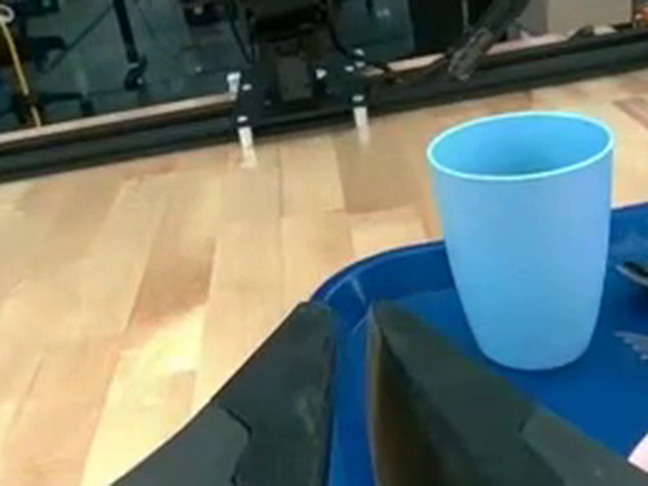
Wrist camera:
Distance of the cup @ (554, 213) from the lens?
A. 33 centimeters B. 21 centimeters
A.

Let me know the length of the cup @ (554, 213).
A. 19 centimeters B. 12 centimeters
B.

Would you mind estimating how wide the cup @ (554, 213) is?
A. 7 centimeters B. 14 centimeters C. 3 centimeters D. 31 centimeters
A.

